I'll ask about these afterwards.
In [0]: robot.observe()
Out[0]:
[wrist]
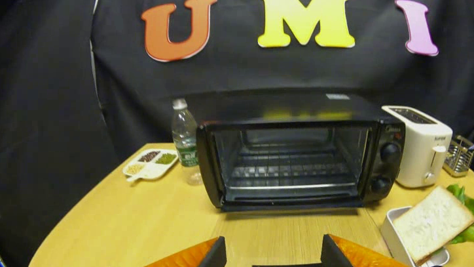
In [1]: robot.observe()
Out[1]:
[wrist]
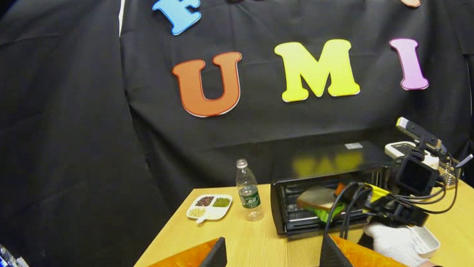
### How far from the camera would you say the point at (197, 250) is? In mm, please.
113 millimetres

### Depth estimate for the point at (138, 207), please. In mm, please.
821 millimetres

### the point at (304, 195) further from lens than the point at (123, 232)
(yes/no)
no

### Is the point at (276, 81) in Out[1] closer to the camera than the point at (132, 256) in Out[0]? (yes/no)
no

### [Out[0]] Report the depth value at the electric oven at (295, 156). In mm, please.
454 millimetres

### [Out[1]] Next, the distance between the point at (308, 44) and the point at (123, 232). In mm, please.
1210 millimetres

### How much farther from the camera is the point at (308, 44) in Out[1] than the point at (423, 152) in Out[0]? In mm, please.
519 millimetres

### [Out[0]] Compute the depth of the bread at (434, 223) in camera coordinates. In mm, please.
153 millimetres

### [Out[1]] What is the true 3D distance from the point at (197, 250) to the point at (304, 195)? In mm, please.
488 millimetres

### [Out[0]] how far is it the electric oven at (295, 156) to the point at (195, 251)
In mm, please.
380 millimetres

